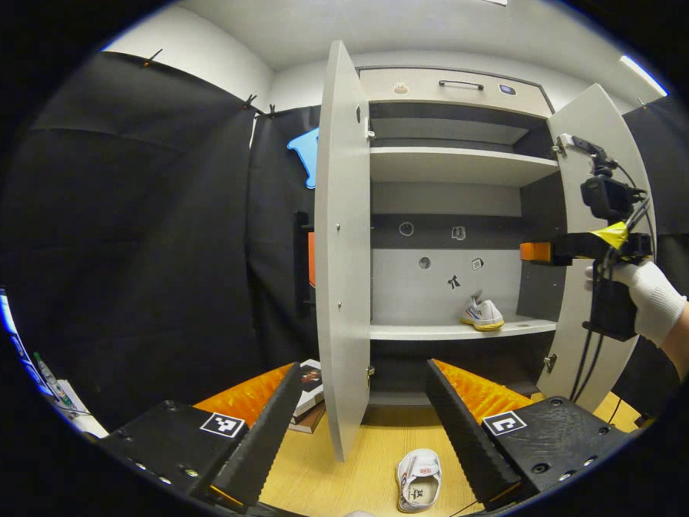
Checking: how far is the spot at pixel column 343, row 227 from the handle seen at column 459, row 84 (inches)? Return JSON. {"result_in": 21.2}
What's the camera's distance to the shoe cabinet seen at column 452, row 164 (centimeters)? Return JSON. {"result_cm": 51.2}
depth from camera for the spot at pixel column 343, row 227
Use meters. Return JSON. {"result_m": 0.284}
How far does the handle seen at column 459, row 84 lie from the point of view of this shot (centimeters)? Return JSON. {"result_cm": 40.7}
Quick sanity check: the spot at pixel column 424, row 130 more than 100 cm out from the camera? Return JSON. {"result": false}
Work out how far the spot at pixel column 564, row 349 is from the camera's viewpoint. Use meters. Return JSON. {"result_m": 0.337}
